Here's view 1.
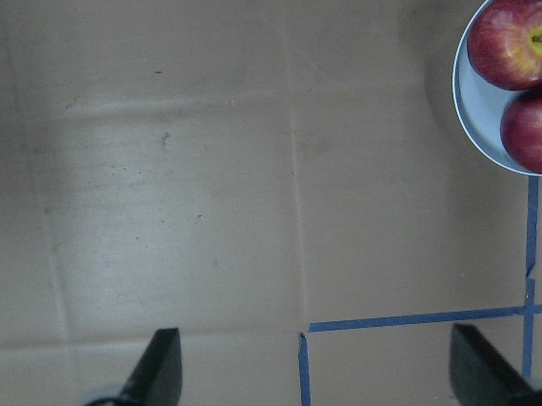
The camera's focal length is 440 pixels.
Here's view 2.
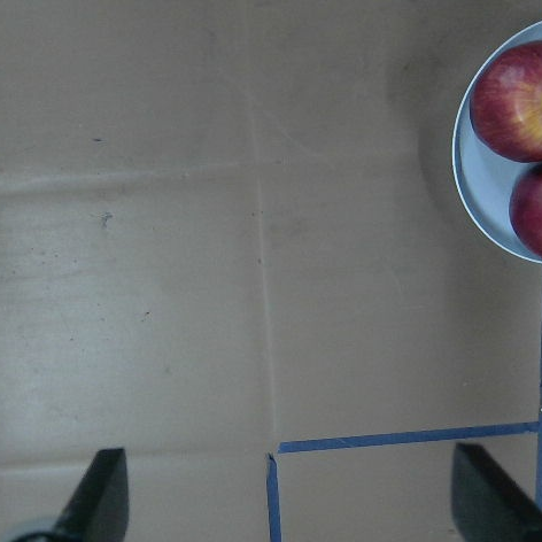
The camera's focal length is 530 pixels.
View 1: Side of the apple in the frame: right.
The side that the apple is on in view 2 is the right.
